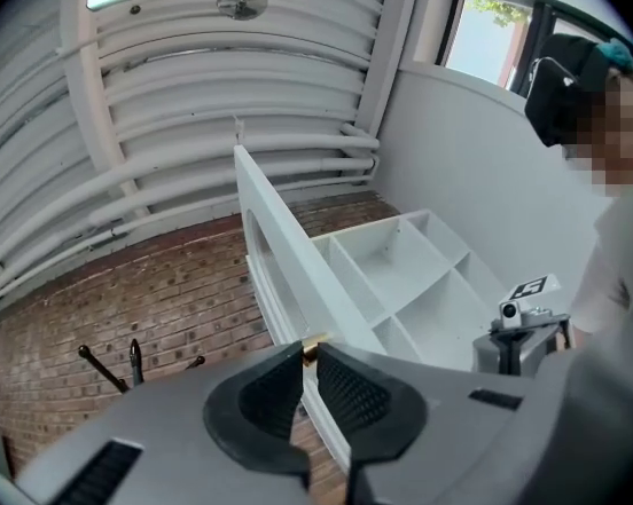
Do you think the spot at pixel (x=248, y=108) or the spot at pixel (x=314, y=176) is closer to the camera?
A: the spot at pixel (x=314, y=176)
B: the spot at pixel (x=248, y=108)

B

Do you think the spot at pixel (x=368, y=294) or the spot at pixel (x=370, y=203) is closer to the camera?
A: the spot at pixel (x=370, y=203)
B: the spot at pixel (x=368, y=294)

B

Do you think the spot at pixel (x=416, y=117) or the spot at pixel (x=182, y=134) is closer to the camera?
A: the spot at pixel (x=416, y=117)
B: the spot at pixel (x=182, y=134)

B

Would you say the spot at pixel (x=343, y=218) sits under 300 centimetres away from the camera?
A: No
B: Yes

B

Give an estimate of the distance between the spot at pixel (x=343, y=218) and the spot at pixel (x=248, y=108).
A: 98.8 centimetres
B: 22.5 centimetres
C: 207.1 centimetres
D: 47.1 centimetres

A

